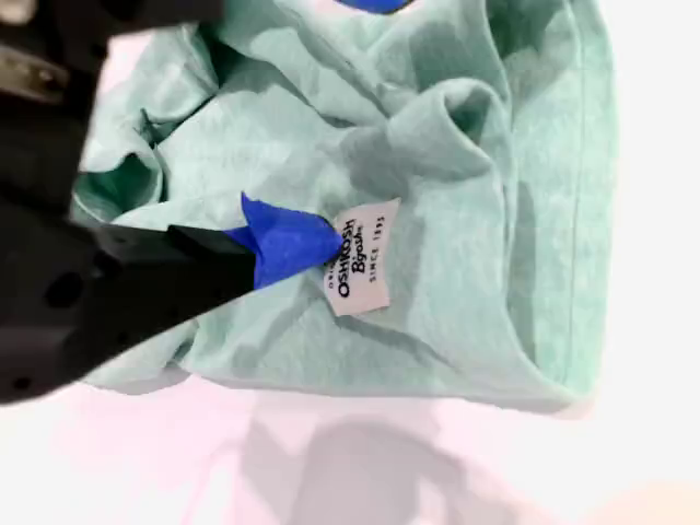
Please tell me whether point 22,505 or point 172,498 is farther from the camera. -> Point 22,505.
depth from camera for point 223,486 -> Roughly 5 inches.
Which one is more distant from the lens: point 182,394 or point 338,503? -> Point 182,394.
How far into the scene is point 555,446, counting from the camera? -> Roughly 4 inches.
